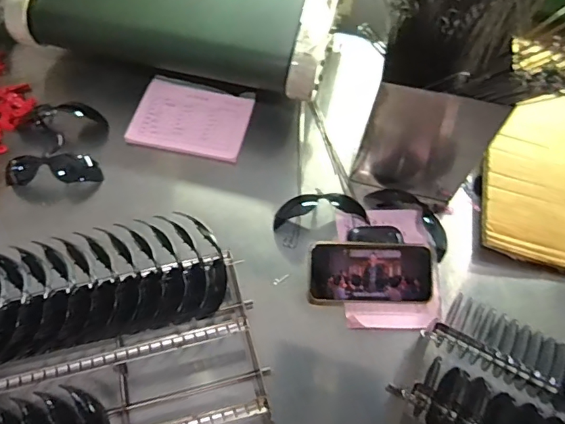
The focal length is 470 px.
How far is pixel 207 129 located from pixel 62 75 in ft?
0.95

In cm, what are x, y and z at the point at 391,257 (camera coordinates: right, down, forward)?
(13.9, 5.8, 60.5)

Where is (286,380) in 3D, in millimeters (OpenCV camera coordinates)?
(7, 420, 1165)

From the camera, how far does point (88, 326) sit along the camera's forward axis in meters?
0.51

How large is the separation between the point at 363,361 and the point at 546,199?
704mm

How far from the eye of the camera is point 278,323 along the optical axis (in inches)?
46.85

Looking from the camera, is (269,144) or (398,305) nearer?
(398,305)

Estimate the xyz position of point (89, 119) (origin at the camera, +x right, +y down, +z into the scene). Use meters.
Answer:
(-0.307, -0.146, 0.734)

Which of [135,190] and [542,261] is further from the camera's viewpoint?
[135,190]

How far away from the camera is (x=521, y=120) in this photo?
2.403ft

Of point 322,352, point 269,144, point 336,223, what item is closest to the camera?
point 336,223

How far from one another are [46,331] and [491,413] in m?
0.46

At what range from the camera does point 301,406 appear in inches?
45.69

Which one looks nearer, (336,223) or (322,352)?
(336,223)

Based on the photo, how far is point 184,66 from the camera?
2.421 ft

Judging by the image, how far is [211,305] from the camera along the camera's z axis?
1.770 feet

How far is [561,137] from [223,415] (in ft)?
2.09

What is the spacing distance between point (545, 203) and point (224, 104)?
1.662 ft

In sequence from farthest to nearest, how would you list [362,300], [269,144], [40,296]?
[269,144]
[362,300]
[40,296]

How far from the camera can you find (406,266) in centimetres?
60.5

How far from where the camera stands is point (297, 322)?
3.957 ft

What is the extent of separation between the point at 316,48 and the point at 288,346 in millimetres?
773

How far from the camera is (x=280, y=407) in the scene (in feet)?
3.73
